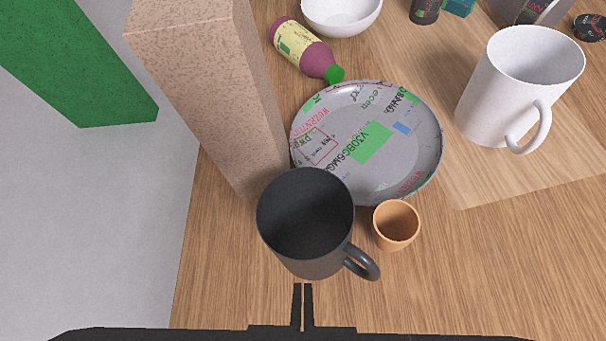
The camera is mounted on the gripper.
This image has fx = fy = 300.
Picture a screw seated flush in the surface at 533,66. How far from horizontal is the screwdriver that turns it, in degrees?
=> 0
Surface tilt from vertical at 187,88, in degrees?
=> 0
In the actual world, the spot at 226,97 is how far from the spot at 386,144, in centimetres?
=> 25.2
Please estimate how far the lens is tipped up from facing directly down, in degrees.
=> 29
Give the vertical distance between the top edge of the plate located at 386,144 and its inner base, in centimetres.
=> 2.1
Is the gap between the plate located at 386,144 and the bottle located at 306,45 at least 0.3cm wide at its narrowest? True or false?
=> true
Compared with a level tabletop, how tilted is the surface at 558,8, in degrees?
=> 89
